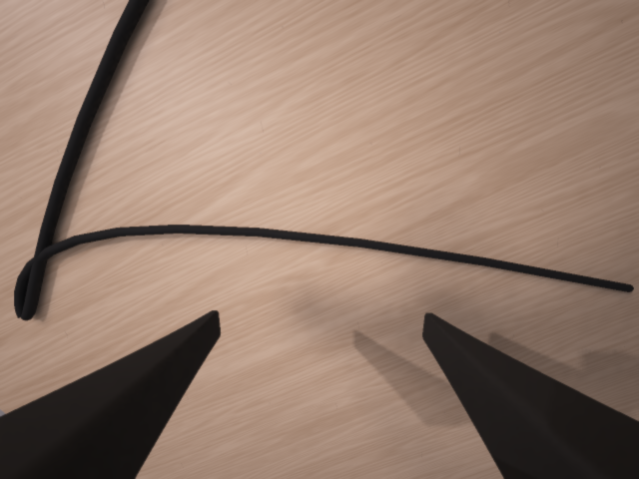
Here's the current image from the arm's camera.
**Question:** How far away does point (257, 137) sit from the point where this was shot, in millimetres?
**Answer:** 151

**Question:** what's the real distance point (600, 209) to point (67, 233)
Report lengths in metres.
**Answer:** 0.383

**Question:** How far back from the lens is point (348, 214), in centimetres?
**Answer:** 16.5

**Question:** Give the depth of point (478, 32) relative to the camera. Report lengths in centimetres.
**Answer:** 13.9

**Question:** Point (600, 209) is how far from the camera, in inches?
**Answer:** 6.7

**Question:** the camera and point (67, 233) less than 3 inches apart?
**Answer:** nope

